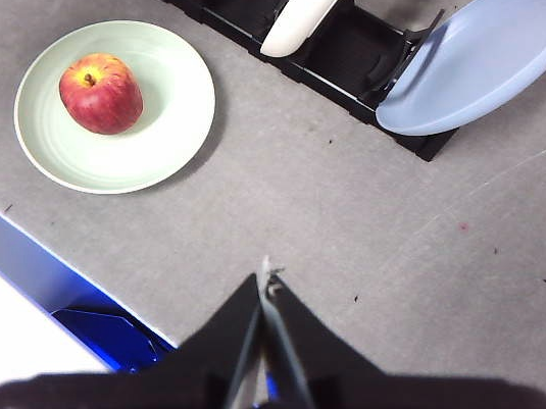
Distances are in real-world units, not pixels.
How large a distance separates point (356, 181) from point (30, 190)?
12.97 inches

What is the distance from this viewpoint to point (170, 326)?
0.42m

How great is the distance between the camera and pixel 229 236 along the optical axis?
0.45 m

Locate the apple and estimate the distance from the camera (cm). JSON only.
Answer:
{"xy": [100, 92], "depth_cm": 41.5}

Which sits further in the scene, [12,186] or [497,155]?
[497,155]

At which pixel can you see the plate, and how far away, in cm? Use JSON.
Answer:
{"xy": [174, 107], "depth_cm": 48.8}

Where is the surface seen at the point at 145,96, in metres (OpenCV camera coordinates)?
(-0.138, -0.117, 0.493)

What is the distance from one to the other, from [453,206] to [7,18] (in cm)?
53.3

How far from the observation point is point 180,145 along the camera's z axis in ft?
1.54

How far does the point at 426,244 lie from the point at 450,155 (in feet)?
0.34

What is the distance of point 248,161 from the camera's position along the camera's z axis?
48.0 cm

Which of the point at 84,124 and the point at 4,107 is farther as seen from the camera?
the point at 4,107

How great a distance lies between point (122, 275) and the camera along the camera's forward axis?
435 mm

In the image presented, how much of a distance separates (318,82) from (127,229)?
9.95 inches

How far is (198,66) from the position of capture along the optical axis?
0.49 meters

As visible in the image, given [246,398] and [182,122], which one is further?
[182,122]

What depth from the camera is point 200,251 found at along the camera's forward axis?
0.45m

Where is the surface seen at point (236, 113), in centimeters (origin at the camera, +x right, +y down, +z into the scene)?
(-4.0, -9.9, 49.7)

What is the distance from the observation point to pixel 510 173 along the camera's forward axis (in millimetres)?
490
